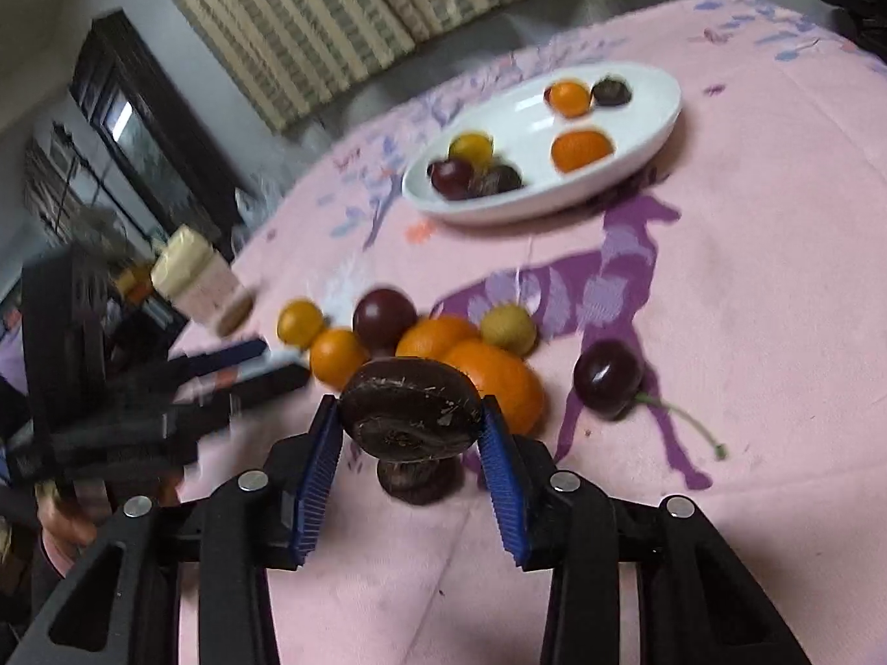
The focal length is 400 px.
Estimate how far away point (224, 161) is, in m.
1.575
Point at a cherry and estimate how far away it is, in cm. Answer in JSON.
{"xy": [607, 380], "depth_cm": 13.2}
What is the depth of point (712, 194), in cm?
17.4
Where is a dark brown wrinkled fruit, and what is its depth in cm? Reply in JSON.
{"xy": [412, 415], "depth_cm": 10.4}
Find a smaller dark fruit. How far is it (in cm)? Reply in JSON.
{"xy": [414, 479], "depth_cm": 14.6}
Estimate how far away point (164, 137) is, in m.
1.326
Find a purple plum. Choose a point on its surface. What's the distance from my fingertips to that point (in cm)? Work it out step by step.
Where the fingertips would meet: pixel (413, 415), depth ~ 12.9 cm
Purple plum: pixel (383, 318), depth ~ 22.4 cm
Forward = object depth - fingertip depth = 22.4 - 12.9 = 9.5 cm
Right of the fingertips ~ -1.6 cm
Down from the fingertips ~ -2.9 cm
Total distance = sqrt(forward**2 + right**2 + down**2) = sqrt(9.5**2 + (-1.6)**2 + (-2.9)**2) = 10.1 cm
